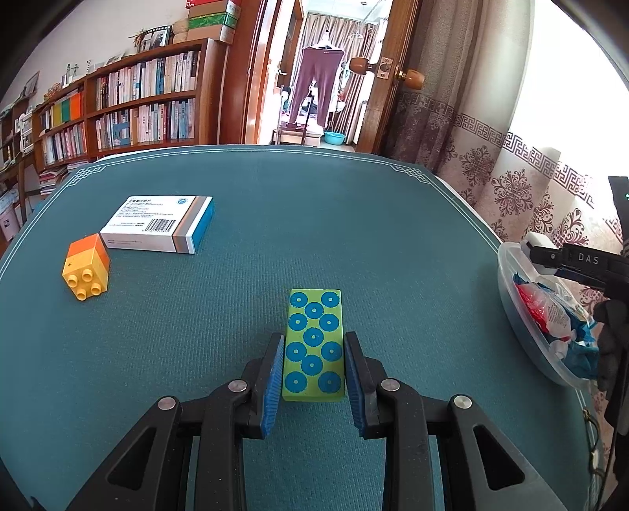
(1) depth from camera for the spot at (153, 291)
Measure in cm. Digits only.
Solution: 14.9
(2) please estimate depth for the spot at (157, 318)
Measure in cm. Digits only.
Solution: 13.6
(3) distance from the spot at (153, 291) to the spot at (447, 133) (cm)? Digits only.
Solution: 87.9
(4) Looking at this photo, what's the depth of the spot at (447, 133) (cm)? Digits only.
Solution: 61.9
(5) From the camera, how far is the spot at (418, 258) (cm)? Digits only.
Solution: 23.4
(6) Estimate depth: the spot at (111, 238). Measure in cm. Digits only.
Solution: 15.6
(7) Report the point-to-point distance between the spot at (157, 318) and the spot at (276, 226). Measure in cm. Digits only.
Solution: 13.6
